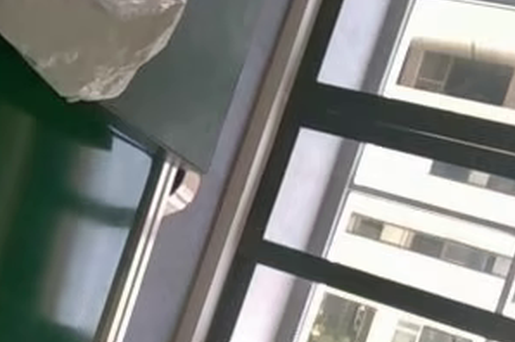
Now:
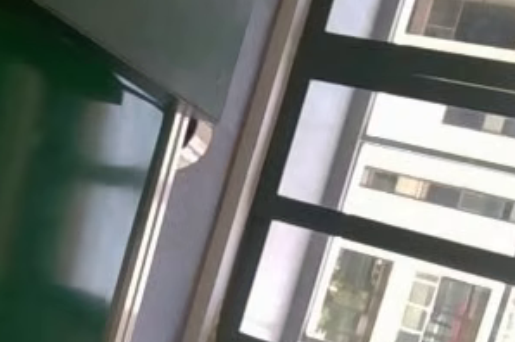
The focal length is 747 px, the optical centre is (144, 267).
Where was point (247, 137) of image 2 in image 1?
[237, 177]
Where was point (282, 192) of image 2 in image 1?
[268, 236]
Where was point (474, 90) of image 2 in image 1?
[460, 146]
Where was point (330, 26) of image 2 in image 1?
[322, 76]
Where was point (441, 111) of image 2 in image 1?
[427, 164]
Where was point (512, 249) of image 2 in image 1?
[493, 302]
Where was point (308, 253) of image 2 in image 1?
[291, 297]
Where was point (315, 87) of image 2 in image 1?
[305, 134]
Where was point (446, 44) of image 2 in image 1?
[435, 98]
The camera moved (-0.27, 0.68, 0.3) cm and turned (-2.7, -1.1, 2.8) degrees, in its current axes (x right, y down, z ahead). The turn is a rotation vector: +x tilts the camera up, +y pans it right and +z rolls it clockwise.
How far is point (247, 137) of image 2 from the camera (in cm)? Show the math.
Match in image 1: (237, 177)
Lens distortion: small
Corrected for the turn = (237, 177) rotated by (2.7, 1.1, -2.8) degrees = (247, 136)
Shift in y = 136 - 137 = -1 px, too small to triangulate
Estimated depth ≈ 233.7 cm
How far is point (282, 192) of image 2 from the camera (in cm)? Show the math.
Match in image 1: (268, 236)
Lens distortion: small
Corrected for the turn = (268, 236) rotated by (2.7, 1.1, -2.8) degrees = (281, 194)
Shift in y = 194 - 192 = 2 px, too small to triangulate
Estimated depth ≈ 265.3 cm
